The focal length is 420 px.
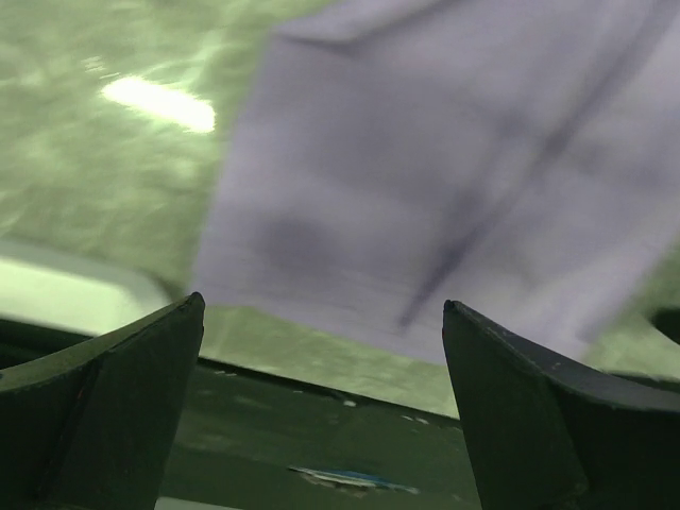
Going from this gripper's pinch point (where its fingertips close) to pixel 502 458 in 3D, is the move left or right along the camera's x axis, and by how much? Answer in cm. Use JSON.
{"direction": "right", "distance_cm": 4.4}

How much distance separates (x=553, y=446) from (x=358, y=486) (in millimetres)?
252

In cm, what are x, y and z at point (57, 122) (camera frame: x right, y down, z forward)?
(-11.5, -5.5, 16.8)

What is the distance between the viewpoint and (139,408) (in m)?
0.103

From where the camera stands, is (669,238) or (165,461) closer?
(165,461)

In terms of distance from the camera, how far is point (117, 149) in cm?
17.5

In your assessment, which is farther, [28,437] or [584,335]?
[584,335]

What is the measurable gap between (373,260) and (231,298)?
7.6 centimetres

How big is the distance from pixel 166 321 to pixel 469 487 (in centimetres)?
28.0

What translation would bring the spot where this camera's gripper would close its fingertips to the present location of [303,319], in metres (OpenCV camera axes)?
(-0.013, 0.015, 0.075)

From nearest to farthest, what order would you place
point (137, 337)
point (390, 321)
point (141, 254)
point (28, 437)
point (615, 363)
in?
1. point (28, 437)
2. point (137, 337)
3. point (141, 254)
4. point (390, 321)
5. point (615, 363)

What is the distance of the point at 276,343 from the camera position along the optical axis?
231mm

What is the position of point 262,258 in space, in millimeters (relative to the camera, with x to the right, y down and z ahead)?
(-37, 0, 205)

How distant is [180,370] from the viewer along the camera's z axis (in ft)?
0.421

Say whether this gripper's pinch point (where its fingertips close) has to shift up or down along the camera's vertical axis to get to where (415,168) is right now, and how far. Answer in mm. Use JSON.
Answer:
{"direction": "up", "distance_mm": 58}

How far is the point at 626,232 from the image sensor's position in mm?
212

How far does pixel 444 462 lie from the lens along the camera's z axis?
0.290 m

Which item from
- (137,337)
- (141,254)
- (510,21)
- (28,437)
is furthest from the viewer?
(141,254)

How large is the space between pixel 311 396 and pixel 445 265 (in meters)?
0.114

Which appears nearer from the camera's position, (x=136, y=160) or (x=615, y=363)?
(x=136, y=160)

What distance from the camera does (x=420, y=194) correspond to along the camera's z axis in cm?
19.4

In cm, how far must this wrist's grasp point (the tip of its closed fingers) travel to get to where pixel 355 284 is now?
6.8

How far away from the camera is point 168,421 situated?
0.394 ft

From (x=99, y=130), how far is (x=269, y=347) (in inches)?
5.31

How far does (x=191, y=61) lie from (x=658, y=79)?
19.3cm

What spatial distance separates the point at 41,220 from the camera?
0.188m

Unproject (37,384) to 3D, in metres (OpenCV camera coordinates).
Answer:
(-0.053, 0.022, 0.072)
